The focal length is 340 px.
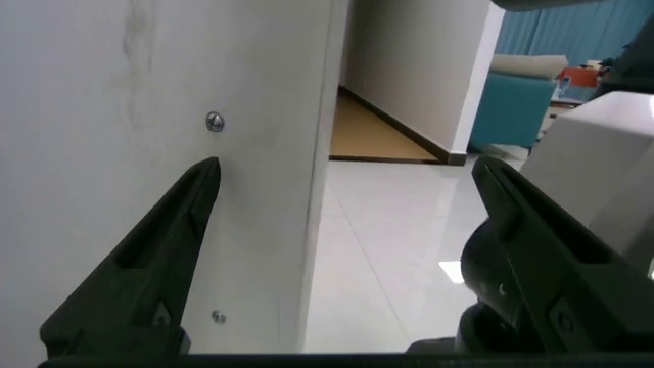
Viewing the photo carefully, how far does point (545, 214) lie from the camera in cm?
9.6

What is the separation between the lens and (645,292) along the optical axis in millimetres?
71

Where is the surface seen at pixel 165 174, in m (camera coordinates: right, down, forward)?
(-0.075, -0.008, 0.158)

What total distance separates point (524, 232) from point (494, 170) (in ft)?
0.09

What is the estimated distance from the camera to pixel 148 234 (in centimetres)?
9.0

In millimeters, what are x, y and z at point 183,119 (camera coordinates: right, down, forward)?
(-63, -32, 149)

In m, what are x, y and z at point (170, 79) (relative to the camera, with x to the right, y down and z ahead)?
(-0.066, -0.048, 0.143)

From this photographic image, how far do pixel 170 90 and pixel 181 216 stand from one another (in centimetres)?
7.6

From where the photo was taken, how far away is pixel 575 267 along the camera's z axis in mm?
76

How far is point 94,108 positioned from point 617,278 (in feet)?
0.64

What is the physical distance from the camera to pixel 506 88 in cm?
207.6

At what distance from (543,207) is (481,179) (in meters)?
0.03

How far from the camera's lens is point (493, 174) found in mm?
116

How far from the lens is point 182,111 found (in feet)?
0.48

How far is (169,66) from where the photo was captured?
5.56 inches

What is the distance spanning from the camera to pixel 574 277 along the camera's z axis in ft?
0.25
